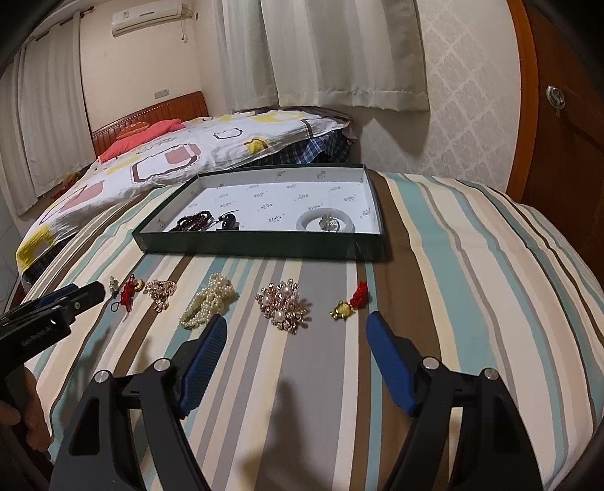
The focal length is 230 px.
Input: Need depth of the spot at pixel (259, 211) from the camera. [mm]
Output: 335 mm
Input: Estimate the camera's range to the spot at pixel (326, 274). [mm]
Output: 227 mm
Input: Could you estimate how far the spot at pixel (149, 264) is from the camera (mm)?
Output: 268 mm
